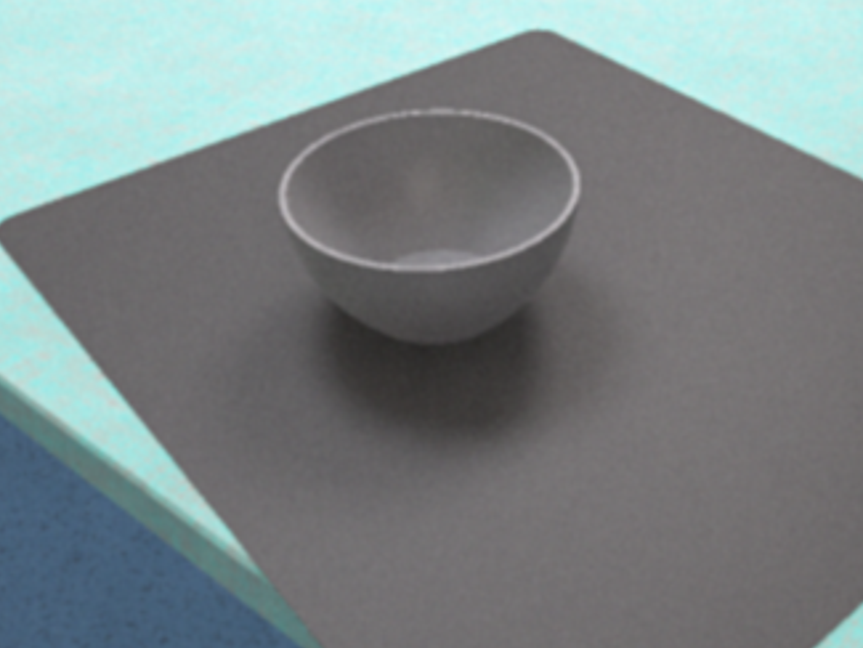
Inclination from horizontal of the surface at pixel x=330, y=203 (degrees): 68°
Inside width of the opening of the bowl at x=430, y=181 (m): 0.12 metres
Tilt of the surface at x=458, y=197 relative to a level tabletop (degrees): 58°
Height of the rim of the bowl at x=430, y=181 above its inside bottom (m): 0.06 metres
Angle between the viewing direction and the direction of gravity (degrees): 51°
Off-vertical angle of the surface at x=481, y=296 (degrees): 15°
